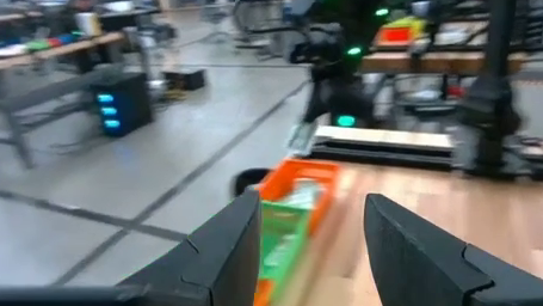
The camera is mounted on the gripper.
Need depth of the spot at (26, 49) from the camera. (in metres) Leave out the unit.
3.06
I'd like to know the distance between the spot at (232, 66) and the spot at (187, 200). (in metres) Leave out the unit.
3.44
In this picture, how far from the camera is the spot at (486, 237) in metres? Leave out the unit.
0.55
How far does the camera sit from the spot at (383, 155) in metres? Leave out the unit.
0.79
Is the spot at (159, 41) or is the spot at (146, 204) the farther one from the camera?
spot at (159, 41)
I'm wondering how far the spot at (146, 204) is from the spot at (486, 237). (in metres) Leave out the unit.
2.16
Need depth of the spot at (232, 66) from the camera. (in metres) Leave out the unit.
5.50
